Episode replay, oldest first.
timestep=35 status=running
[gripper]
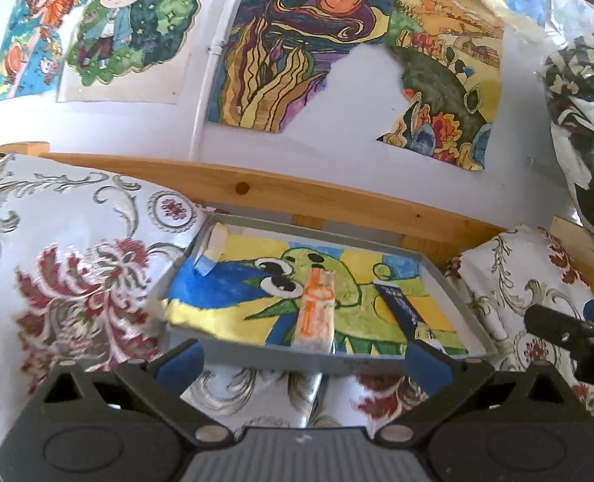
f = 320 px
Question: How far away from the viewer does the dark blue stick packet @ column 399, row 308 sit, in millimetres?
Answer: 387 mm.

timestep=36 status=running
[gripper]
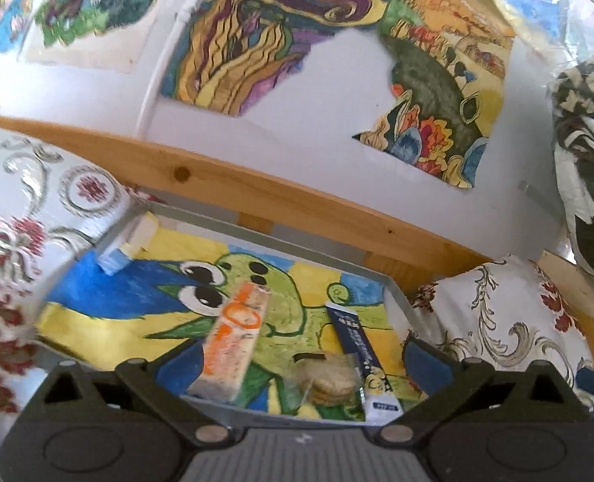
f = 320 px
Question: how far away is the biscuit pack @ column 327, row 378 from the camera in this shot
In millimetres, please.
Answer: 233 mm.

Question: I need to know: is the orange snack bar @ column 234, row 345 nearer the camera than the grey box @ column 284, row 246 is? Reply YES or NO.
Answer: YES.

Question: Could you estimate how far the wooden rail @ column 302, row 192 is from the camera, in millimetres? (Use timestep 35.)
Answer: 470 mm.

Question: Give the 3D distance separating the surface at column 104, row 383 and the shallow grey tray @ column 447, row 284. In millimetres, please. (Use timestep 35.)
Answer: 456 mm.

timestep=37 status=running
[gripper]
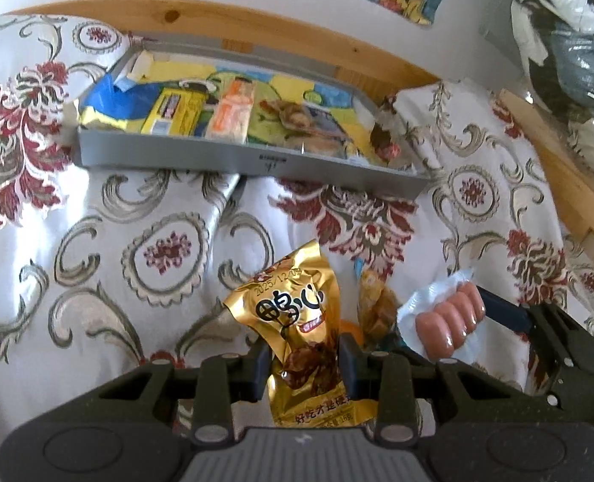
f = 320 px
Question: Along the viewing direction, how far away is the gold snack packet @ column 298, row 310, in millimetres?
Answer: 151 mm.

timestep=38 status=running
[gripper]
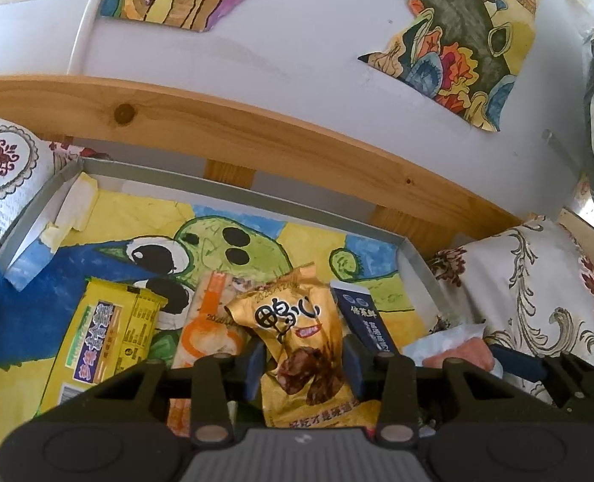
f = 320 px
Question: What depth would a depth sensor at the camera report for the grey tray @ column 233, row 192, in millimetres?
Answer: 282 mm.

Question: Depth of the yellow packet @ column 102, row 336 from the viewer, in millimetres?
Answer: 144 mm.

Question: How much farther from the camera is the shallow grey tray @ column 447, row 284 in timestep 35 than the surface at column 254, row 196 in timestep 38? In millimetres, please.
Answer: 143 mm.

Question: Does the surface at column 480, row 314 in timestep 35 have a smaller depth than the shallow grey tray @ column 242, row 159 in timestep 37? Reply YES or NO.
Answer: NO.

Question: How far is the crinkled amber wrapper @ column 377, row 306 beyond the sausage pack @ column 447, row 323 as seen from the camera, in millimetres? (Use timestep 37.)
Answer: 80 mm.

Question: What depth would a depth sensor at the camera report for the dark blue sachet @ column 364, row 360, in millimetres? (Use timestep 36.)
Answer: 279 mm.

